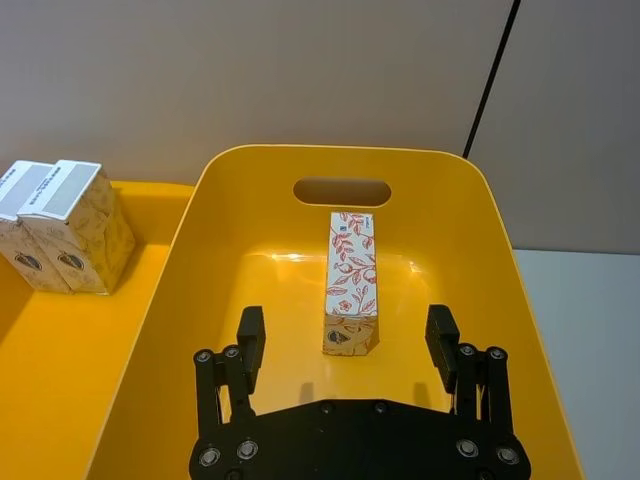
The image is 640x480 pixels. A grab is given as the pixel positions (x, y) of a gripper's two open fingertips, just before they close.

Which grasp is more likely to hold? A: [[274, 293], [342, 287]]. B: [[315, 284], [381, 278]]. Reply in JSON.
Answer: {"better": "B", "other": "finger_hits_object"}

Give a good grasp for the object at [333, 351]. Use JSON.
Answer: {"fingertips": [[312, 279], [384, 284]]}

